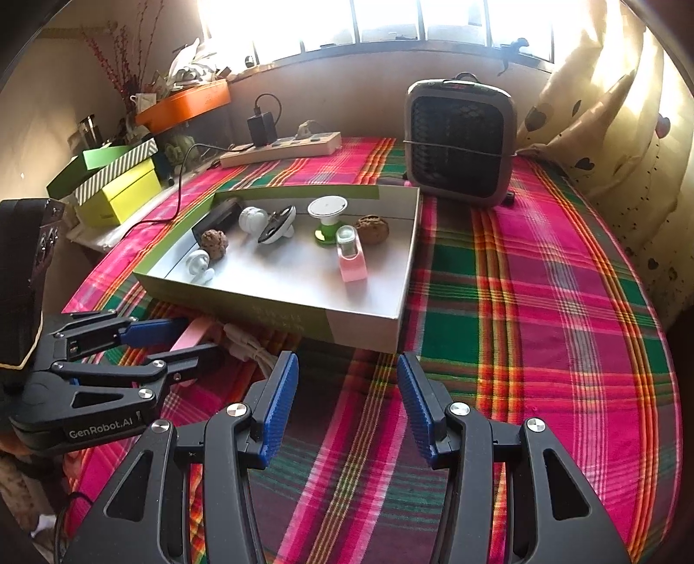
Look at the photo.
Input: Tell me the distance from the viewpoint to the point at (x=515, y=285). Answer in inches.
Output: Depth: 7.0in.
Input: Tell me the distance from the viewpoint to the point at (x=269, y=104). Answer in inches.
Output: Depth: 21.3in.
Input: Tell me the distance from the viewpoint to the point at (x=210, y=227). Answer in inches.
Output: Depth: 9.9in.
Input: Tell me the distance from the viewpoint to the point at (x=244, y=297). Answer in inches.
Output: Depth: 6.0in.
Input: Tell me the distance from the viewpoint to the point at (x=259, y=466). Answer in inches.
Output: Depth: 2.5in.
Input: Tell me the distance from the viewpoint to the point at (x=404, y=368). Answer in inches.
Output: Depth: 4.2in.
